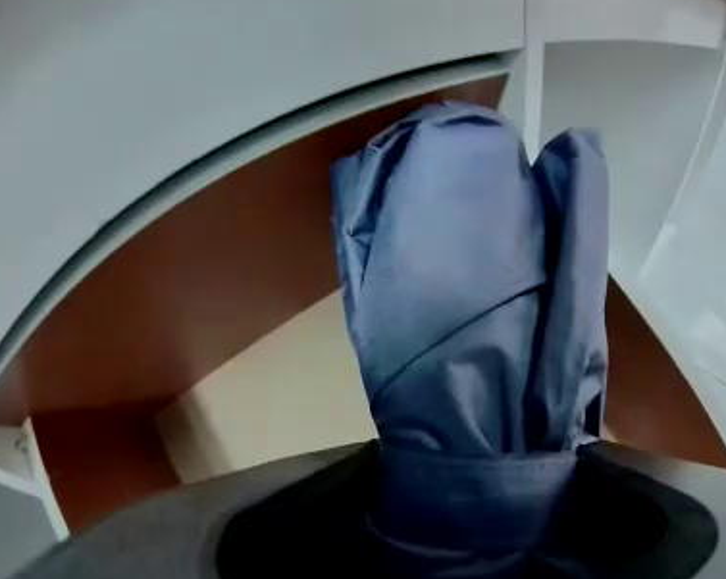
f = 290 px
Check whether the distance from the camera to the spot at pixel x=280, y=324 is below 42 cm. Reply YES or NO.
YES

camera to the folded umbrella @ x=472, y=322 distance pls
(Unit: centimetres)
About 8.4 cm.

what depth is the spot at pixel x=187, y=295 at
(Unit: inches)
5.6 in from the camera.

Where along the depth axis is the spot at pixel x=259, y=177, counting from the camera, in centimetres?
Around 11.2 cm.

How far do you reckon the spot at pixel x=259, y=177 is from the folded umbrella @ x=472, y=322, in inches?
~3.7 in

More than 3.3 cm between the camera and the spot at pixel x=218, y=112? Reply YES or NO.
YES

